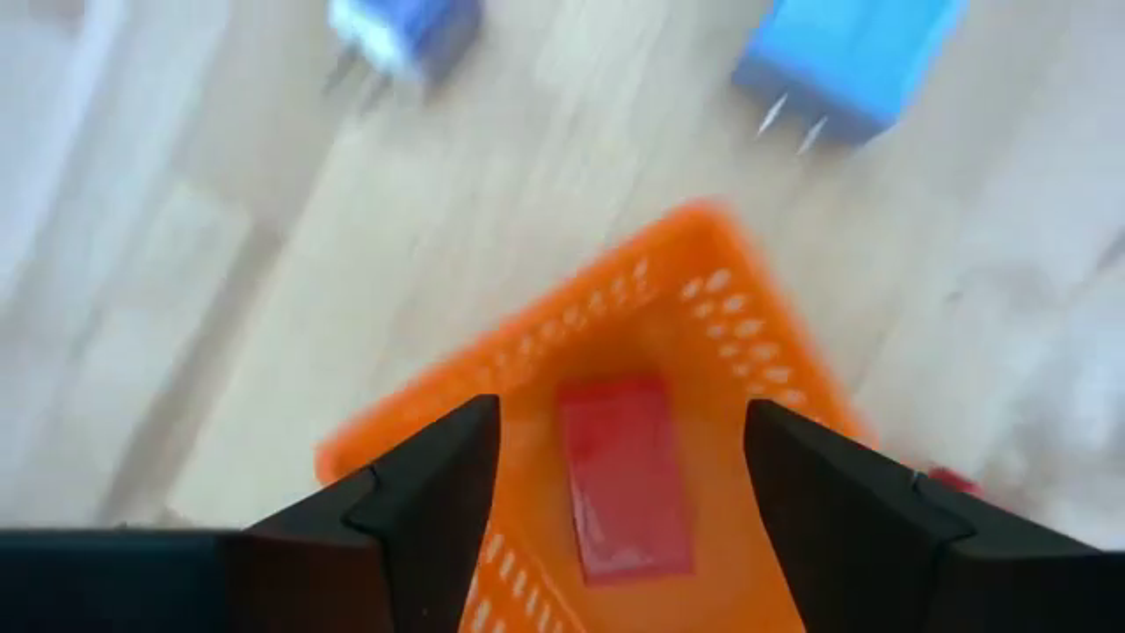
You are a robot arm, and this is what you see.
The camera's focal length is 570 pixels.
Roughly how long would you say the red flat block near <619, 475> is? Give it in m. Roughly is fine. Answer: 0.06 m
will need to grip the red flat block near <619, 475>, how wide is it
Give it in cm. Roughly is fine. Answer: 3 cm
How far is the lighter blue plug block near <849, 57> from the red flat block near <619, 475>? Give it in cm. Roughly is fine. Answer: 13 cm
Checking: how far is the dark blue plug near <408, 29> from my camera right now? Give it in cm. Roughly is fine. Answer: 15 cm
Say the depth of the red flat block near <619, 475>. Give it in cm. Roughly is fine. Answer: 17 cm
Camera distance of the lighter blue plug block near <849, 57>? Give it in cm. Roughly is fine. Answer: 15 cm
